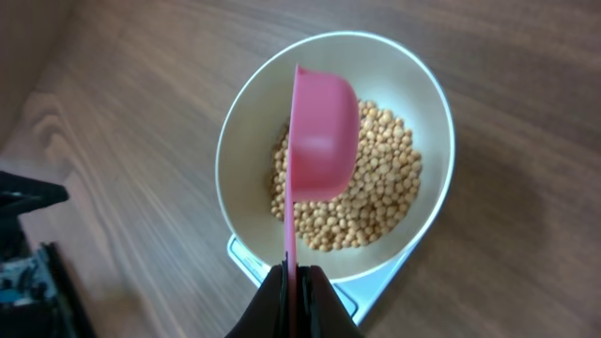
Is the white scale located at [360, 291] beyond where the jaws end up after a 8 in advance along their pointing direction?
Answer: no
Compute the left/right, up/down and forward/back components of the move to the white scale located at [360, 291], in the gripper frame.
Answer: Shift 50 mm right, 122 mm down and 112 mm forward.
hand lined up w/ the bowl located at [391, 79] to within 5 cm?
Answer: no
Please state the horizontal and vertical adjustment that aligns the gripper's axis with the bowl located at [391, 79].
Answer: The sideways and vertical offset from the gripper's axis to the bowl located at [391, 79] is 64 mm right and 40 mm up.
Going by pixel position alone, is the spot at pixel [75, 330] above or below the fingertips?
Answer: The spot at pixel [75, 330] appears below the fingertips in the frame.
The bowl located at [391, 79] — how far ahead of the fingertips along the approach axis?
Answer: Roughly 146 mm ahead of the tips.
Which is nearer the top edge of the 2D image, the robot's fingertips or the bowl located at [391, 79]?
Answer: The bowl located at [391, 79] is nearer the top of the 2D image than the robot's fingertips.
